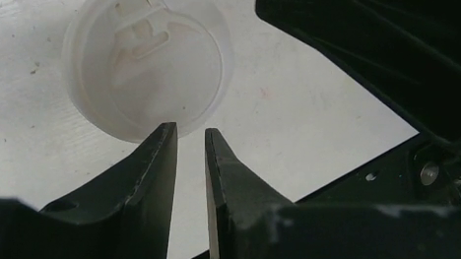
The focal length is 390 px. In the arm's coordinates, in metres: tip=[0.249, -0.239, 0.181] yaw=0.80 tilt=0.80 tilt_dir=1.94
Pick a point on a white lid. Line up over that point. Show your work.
White lid: at (149, 55)
Where the gripper would land: (156, 107)
Error right in the image ≈ -0.004 m
Error up in the image ≈ 0.027 m
Image right, in the arm's axes = (cos(yaw), sin(yaw)) = (cos(0.80), sin(0.80)) = (0.697, 0.717)
Image up, in the arm's axes = (-sin(yaw), cos(yaw)) = (-0.717, 0.697)
Move = error right · image right + error up · image up = -0.004 · (0.697, 0.717) + 0.027 · (-0.717, 0.697) = (-0.022, 0.016) m
New position = tip + move = (0.249, -0.239) + (-0.022, 0.016) = (0.227, -0.223) m
Distance to move = √((-0.022)² + 0.016²) = 0.027 m
Lined up before the move (within 0.02 m)? 0.027 ≥ 0.02, so no
